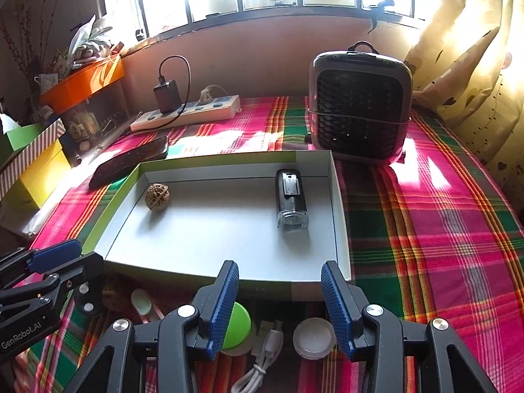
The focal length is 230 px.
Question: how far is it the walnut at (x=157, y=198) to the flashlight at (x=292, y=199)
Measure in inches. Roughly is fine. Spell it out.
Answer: Six inches

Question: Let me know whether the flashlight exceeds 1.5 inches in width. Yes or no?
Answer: No

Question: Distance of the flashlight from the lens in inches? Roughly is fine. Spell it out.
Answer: Eight inches

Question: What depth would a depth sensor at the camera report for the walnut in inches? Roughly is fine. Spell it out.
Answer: Nine inches

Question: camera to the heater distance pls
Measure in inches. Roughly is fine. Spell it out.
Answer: Eight inches

